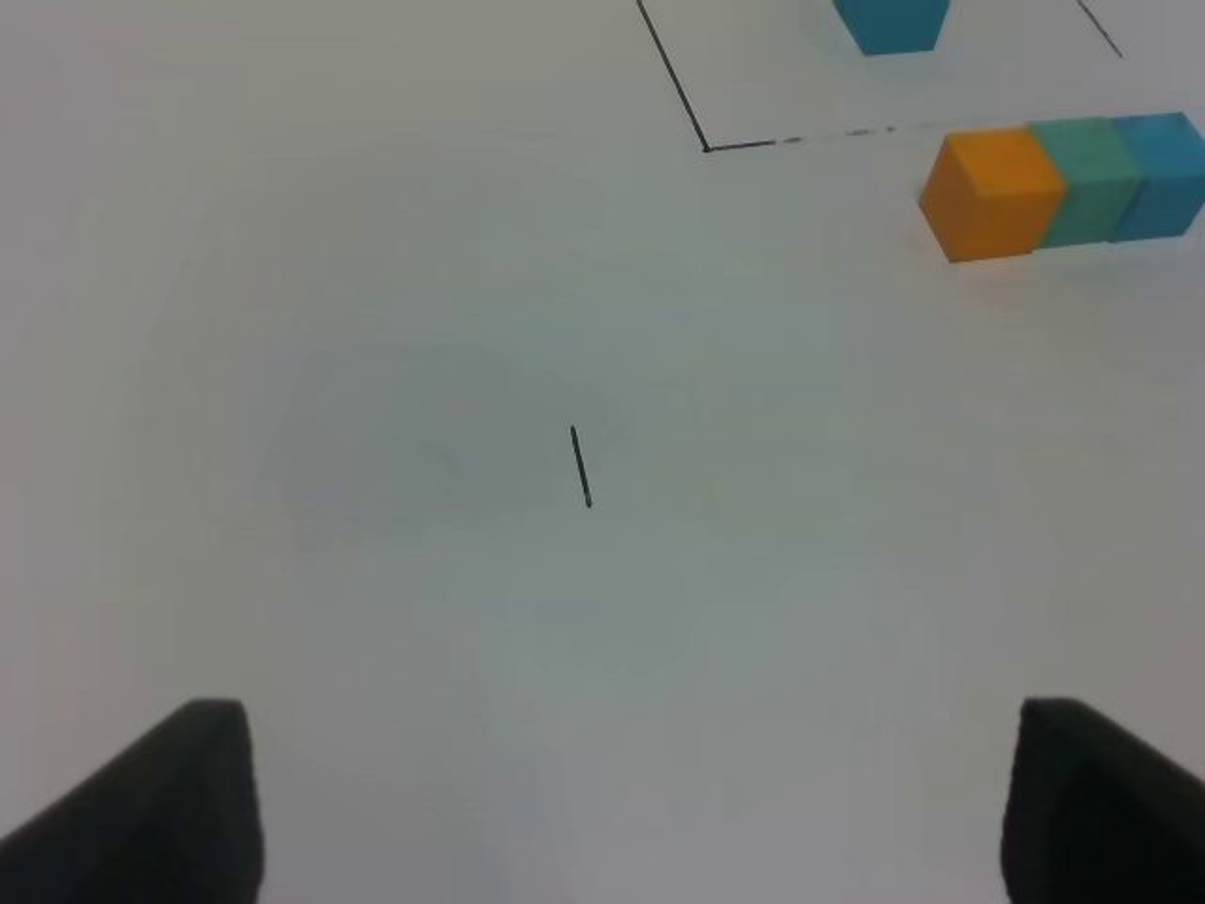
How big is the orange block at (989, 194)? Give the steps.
True size ≈ 6.4 cm
Edge pixels: (921, 201), (1067, 187)
Size in pixels = sqrt((1067 - 921)^2 + (201 - 187)^2) = 147 px
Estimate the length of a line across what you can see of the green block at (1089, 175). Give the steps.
True size ≈ 5.4 cm
Edge pixels: (1084, 120), (1096, 242)
Size in pixels = sqrt((1096 - 1084)^2 + (242 - 120)^2) = 123 px
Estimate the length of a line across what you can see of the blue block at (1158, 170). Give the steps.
True size ≈ 5.3 cm
Edge pixels: (1158, 115), (1158, 236)
Size in pixels = 236 - 115 = 121 px
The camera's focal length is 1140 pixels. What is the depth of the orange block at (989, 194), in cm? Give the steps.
Depth = focal length * true size / size in pixels = 1140 * 6.4 / 147 = 49.6 cm
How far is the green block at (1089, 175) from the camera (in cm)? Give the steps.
Depth = focal length * true size / size in pixels = 1140 * 5.4 / 123 = 50.0 cm
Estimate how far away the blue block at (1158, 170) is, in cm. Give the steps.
Depth = focal length * true size / size in pixels = 1140 * 5.3 / 121 = 49.9 cm
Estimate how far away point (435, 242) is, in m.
0.499
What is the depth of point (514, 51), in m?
0.578
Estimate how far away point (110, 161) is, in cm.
51.4
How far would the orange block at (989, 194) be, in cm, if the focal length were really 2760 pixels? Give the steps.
Depth = focal length * true size / size in pixels = 2760 * 6.4 / 147 = 120.2 cm
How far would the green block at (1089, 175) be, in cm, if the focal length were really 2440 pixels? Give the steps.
Depth = focal length * true size / size in pixels = 2440 * 5.4 / 123 = 107.1 cm
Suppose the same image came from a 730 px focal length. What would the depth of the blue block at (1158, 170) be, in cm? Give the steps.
Depth = focal length * true size / size in pixels = 730 * 5.3 / 121 = 32.0 cm
